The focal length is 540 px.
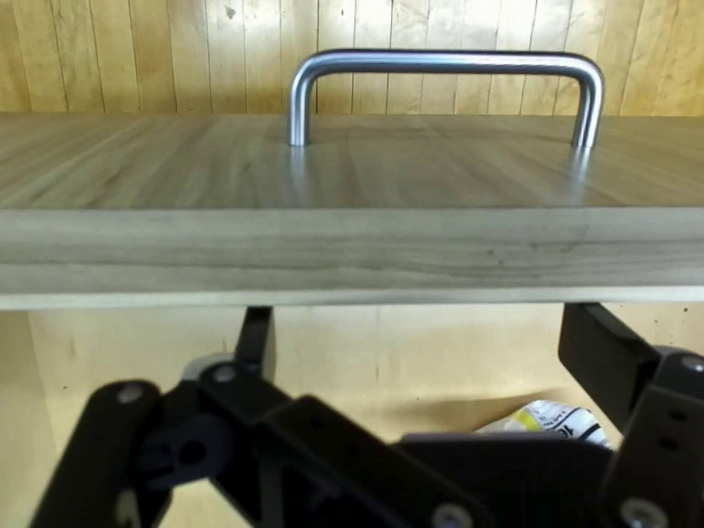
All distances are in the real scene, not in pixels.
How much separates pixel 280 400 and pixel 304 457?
1.8 centimetres

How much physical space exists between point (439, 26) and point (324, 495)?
0.925 m

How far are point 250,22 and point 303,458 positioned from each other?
889 millimetres

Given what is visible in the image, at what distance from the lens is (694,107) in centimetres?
98.3

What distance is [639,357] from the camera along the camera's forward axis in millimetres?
131

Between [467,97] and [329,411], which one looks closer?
[329,411]

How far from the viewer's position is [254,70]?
88.2cm

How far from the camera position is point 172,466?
0.113m

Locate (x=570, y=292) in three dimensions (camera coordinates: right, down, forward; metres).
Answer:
(0.055, 0.007, 0.141)

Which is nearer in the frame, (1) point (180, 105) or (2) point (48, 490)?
(2) point (48, 490)

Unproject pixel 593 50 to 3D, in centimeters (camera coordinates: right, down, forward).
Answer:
(40.3, -35.8, 93.1)

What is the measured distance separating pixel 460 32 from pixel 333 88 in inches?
8.92

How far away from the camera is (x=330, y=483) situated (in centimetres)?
8.1

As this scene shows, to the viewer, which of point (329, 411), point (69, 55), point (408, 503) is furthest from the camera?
point (69, 55)

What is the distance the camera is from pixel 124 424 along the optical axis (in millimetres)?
96

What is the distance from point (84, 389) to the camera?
0.969 feet

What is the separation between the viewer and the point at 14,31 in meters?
0.804

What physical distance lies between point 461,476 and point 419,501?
0.018 m

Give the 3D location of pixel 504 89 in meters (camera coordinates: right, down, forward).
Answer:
(0.262, -0.302, 0.951)

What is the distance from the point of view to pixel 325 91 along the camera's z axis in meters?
0.925

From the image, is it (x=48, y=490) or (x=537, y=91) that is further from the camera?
(x=537, y=91)

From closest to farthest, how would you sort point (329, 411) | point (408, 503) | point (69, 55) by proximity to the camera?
1. point (408, 503)
2. point (329, 411)
3. point (69, 55)

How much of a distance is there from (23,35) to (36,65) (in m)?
0.045
